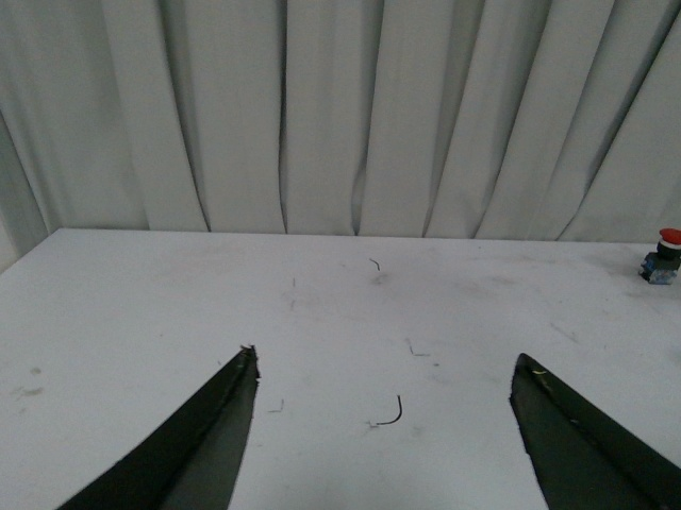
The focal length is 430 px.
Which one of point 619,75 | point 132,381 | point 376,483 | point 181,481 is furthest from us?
point 619,75

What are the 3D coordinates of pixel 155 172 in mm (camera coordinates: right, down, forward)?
(-267, -128, 610)

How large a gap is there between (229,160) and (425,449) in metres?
0.452

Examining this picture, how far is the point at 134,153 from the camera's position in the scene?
0.589 m

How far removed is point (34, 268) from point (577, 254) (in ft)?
2.669

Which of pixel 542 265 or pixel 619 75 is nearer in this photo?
pixel 619 75

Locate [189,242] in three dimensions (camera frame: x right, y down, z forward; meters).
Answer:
(-0.235, -0.029, 0.662)

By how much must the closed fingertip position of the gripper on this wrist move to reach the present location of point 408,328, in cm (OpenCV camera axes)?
(7.1, 5.9, 40.6)

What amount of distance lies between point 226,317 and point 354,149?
0.940ft

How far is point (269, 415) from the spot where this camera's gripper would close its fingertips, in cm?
32.2

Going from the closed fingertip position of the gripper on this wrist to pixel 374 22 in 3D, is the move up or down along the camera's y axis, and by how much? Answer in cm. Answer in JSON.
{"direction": "up", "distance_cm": 30.5}

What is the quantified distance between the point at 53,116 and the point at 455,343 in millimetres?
601

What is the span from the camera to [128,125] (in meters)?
0.564

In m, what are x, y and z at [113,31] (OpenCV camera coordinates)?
(-0.268, -0.271, 0.495)

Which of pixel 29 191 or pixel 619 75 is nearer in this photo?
pixel 619 75

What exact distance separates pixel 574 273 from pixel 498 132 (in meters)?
0.239

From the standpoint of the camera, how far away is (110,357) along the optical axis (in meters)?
0.447

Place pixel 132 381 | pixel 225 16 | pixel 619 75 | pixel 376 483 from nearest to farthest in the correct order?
pixel 376 483 < pixel 132 381 < pixel 225 16 < pixel 619 75

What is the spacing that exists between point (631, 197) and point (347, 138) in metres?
0.453

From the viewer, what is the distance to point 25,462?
0.342 m

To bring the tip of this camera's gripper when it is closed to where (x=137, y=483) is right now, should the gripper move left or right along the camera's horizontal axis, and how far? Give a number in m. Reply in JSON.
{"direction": "left", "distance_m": 0.038}

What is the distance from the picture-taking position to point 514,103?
0.571 metres

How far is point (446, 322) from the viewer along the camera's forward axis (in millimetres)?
523

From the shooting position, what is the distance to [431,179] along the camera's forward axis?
2.097 feet

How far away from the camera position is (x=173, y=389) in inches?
16.27

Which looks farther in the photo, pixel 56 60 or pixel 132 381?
pixel 56 60

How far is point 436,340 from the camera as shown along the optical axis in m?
0.493
